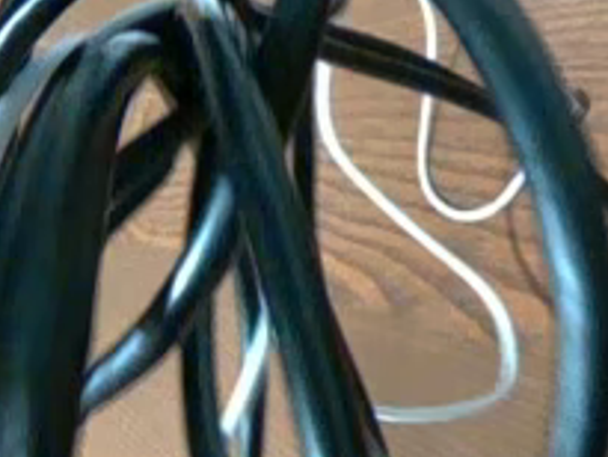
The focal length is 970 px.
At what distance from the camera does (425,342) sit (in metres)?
0.38

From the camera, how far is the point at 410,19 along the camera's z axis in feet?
1.56

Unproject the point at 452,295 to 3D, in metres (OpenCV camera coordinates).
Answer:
(0.058, 0.026, 0.370)

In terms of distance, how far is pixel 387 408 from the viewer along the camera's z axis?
38.8cm

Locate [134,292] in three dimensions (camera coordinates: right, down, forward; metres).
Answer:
(-0.118, 0.049, 0.757)

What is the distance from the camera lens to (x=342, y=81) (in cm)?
53.1

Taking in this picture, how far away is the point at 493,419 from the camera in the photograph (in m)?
0.32

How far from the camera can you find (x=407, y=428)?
0.37 m

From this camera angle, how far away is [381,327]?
0.41 meters

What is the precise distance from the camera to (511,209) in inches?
13.82

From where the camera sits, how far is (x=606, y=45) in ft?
1.08

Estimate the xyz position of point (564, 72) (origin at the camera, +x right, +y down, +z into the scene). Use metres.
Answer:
(0.095, -0.058, 0.347)
